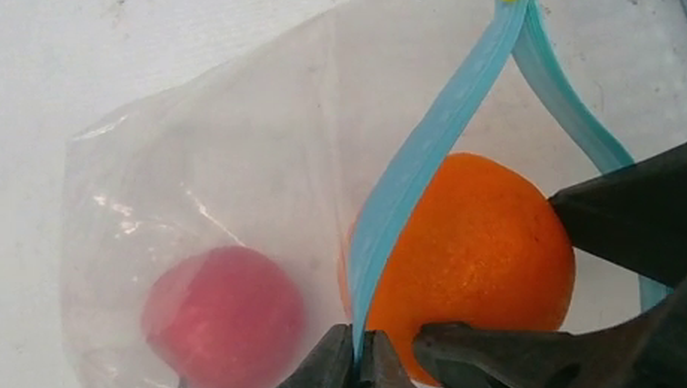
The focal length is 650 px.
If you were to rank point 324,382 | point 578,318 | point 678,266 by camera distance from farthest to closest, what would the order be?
point 578,318, point 678,266, point 324,382

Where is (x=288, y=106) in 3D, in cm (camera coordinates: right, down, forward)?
(-3.0, -4.8, 37.5)

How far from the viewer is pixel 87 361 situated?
0.365 metres

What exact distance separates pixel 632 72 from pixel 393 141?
5.39 inches

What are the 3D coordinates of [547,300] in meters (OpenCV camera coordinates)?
(0.062, 0.032, 0.189)

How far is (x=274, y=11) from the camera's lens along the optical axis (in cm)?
38.5

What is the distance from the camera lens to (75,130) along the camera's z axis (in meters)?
0.388

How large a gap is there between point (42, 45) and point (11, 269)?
13.2 centimetres

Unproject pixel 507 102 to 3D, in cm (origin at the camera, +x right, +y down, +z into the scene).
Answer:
(9.1, -5.0, 36.1)

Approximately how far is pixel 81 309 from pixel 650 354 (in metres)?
0.342

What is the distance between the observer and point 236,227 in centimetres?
36.7

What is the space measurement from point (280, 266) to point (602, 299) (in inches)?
6.96

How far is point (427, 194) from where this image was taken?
0.194m

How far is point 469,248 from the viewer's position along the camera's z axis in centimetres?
18.5

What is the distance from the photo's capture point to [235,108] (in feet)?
1.242

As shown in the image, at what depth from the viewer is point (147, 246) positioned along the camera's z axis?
14.62 inches

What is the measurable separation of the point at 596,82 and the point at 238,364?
0.796 feet

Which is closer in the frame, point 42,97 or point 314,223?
point 314,223

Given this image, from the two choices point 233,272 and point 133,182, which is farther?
point 133,182

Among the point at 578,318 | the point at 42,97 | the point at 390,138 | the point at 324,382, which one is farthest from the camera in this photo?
the point at 42,97

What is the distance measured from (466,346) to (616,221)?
59 mm

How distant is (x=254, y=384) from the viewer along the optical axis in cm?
29.6

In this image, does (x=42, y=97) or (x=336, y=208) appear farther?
(x=42, y=97)
